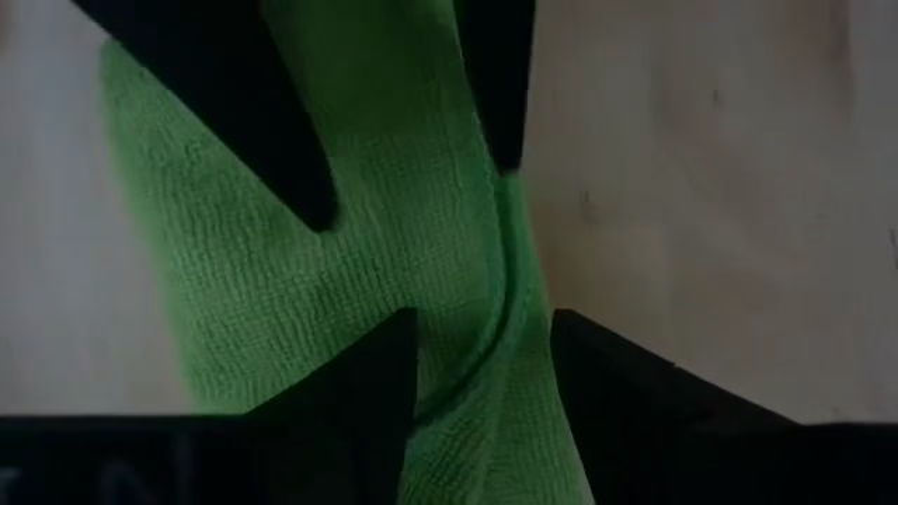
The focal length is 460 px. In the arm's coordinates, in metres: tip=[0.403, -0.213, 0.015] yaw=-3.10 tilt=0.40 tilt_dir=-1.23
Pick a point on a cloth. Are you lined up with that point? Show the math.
Cloth: at (278, 289)
Where the gripper would land: (496, 330)
Error right in the picture ≈ -0.062 m
Error up in the picture ≈ 0.011 m
Picture right, in the arm's axes = (cos(yaw), sin(yaw)) = (cos(-3.10), sin(-3.10)) = (-0.999, -0.042)
Picture up, in the arm's axes = (-sin(yaw), cos(yaw)) = (0.042, -0.999)
Move = error right × picture right + error up × picture up = -0.062 × (-0.999, -0.042) + 0.011 × (0.042, -0.999) = (0.062, -0.008) m
New position = tip + move = (0.403, -0.213) + (0.062, -0.008) = (0.465, -0.221) m
Distance to move = √(0.062² + (-0.008)²) = 0.063 m
Lined up (within 0.02 m)? 0.063 ≥ 0.02, so no
